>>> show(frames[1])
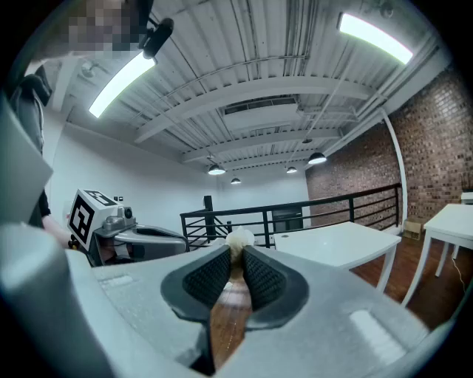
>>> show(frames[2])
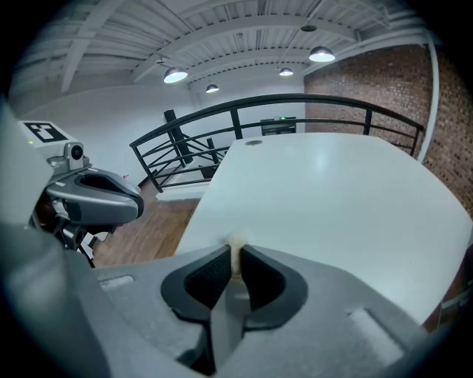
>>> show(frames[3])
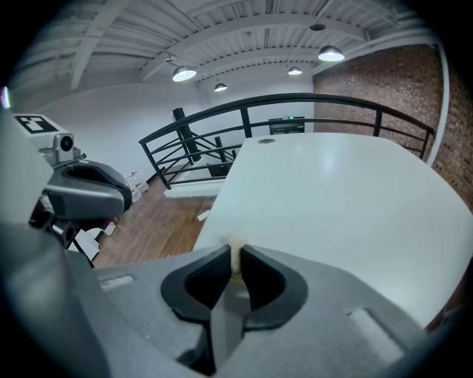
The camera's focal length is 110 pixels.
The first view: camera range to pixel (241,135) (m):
3.2
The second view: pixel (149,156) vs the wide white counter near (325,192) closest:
wide white counter near (325,192)
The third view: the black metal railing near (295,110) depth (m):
4.5
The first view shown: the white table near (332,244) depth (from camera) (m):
0.6
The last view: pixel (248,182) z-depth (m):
0.2
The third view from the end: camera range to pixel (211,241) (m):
2.8
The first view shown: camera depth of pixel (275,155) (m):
5.0
